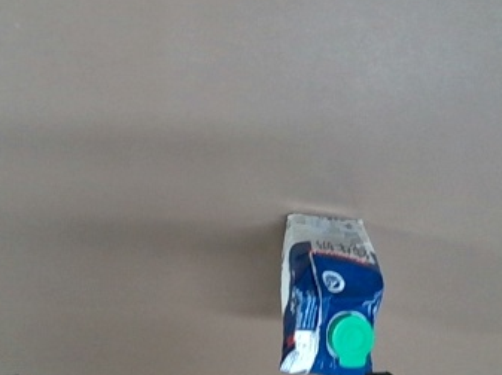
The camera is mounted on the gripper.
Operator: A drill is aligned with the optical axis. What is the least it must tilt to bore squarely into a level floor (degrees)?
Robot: 11°
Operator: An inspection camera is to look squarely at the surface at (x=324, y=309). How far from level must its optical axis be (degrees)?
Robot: 71°
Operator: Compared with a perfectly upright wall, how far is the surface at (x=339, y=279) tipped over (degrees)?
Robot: 25°
